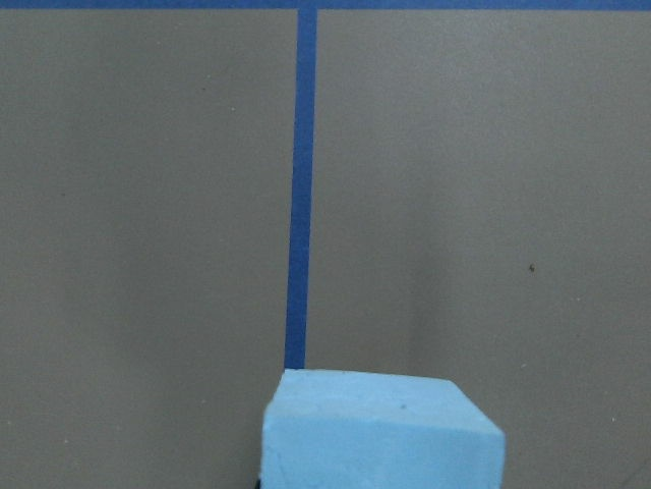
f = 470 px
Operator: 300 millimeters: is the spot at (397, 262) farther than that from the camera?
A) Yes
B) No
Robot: B)
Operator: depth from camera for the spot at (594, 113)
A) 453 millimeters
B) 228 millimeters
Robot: B)
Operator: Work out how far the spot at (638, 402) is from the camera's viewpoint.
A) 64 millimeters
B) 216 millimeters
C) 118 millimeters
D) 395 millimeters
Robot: B)
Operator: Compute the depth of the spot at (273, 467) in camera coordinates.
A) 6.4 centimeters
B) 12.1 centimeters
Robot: B)
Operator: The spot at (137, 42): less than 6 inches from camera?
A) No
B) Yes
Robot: A)
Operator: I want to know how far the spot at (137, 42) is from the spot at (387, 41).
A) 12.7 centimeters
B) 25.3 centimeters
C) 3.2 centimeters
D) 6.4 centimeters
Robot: A)
